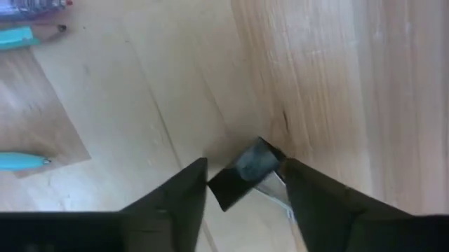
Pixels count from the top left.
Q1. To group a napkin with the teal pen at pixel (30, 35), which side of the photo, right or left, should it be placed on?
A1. left

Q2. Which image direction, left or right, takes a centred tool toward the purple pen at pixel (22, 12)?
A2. left

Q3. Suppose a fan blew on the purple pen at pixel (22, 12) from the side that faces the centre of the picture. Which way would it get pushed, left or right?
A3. left

